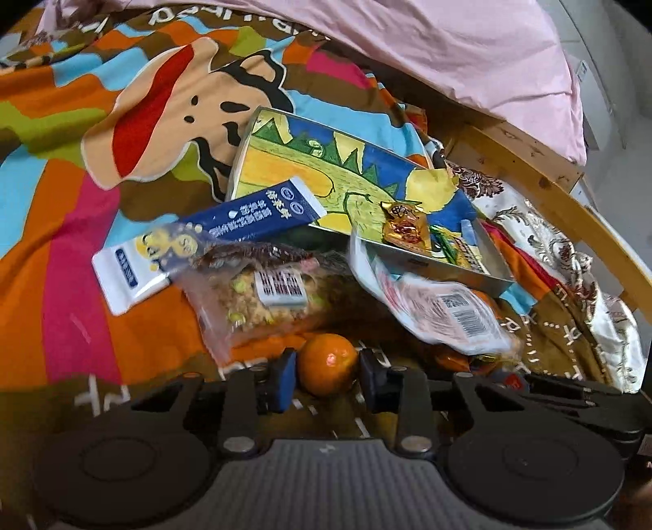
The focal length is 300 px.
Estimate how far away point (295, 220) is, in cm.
22.5
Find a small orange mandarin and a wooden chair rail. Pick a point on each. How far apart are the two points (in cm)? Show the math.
Small orange mandarin: pixel (328, 363), depth ≈ 13.7 cm
Wooden chair rail: pixel (562, 203), depth ≈ 46.4 cm
Offset across the image ≈ 51.8 cm
Depth offset = 46.4 - 13.7 = 32.7 cm
Distance = √(offset across the image² + depth offset²) = √(51.8² + 32.7²) = 61.3 cm
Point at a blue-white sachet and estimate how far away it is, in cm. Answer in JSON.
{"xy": [216, 236], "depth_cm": 18.6}
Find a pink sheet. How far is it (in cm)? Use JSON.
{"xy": [448, 45], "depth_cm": 49.4}
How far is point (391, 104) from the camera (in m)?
0.56
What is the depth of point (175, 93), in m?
0.28
